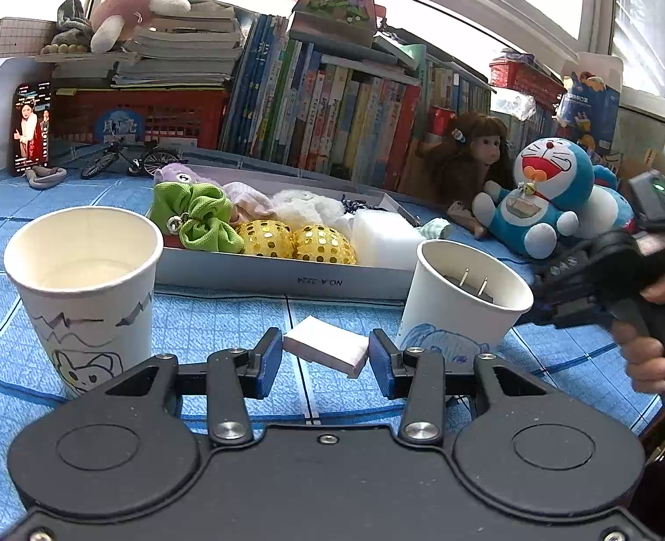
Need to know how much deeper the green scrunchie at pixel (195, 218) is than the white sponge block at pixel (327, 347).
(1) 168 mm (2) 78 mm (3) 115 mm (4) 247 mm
(2) 78 mm
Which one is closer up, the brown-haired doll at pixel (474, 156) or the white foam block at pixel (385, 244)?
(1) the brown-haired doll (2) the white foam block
(2) the white foam block
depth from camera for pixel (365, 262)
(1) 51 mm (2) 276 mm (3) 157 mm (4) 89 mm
(2) 276 mm
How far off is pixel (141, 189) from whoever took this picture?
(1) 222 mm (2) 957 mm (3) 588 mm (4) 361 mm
(4) 361 mm
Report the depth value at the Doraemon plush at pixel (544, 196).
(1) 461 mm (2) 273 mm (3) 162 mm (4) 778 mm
(1) 461 mm
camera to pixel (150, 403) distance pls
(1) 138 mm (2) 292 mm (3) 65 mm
(3) 65 mm
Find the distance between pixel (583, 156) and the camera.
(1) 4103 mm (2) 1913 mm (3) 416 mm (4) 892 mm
(3) 416 mm
